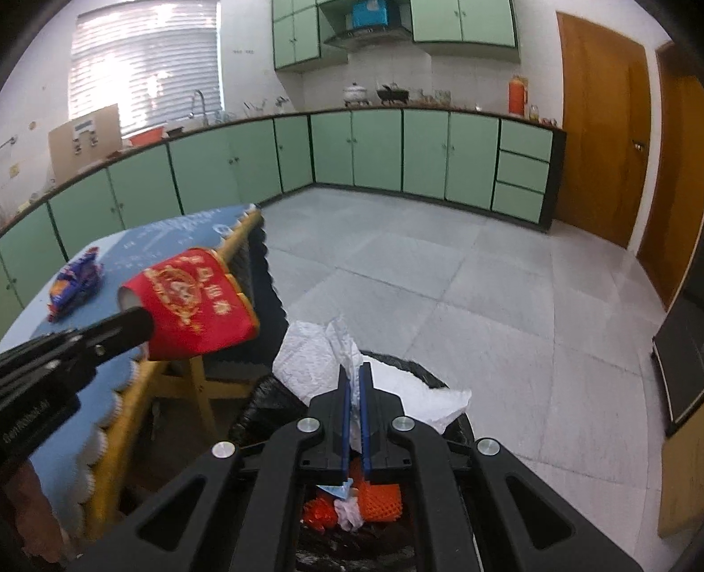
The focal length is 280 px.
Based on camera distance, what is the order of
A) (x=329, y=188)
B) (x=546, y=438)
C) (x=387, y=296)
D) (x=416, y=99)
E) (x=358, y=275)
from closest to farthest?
(x=546, y=438) → (x=387, y=296) → (x=358, y=275) → (x=416, y=99) → (x=329, y=188)

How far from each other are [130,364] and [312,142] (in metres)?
2.65

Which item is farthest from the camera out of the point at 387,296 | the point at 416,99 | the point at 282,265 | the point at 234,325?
the point at 416,99

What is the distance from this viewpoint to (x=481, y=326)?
3.009ft

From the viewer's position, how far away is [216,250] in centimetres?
35.8

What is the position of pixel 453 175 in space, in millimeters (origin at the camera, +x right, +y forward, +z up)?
(757, 1844, 839)

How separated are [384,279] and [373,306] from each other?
19.2cm

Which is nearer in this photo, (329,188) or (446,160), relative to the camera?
(446,160)

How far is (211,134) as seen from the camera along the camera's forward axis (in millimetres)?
1547

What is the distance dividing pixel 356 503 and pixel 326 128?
2.62 metres

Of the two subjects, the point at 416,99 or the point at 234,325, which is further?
the point at 416,99

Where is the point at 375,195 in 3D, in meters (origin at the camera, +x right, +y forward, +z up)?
(0.205, 2.280, 0.785)

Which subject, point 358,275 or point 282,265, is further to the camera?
point 282,265

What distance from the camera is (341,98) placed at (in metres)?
2.48

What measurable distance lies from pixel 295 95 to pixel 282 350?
3.36 meters

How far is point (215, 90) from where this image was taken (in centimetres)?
183.0

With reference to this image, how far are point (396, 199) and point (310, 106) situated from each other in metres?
1.75

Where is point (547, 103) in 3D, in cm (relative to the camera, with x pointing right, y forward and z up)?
(160.8, 145.3, 155.6)

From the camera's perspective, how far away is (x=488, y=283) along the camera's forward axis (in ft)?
3.73

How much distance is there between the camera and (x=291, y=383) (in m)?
0.16

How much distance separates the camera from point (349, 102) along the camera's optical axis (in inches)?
85.47

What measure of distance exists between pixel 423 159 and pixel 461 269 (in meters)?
1.13

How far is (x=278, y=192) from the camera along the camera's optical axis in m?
2.28
